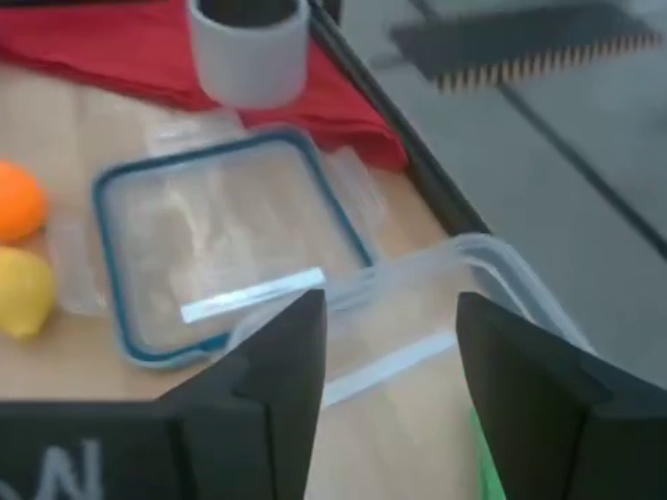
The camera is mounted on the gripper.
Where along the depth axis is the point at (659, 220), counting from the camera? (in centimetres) 154.0 centimetres
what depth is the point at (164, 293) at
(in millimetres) 290 millimetres
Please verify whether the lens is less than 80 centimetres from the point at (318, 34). yes
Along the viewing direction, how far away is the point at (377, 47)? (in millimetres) 1940 millimetres
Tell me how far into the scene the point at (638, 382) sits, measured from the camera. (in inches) 2.5 inches
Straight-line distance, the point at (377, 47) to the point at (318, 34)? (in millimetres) 1631 millimetres
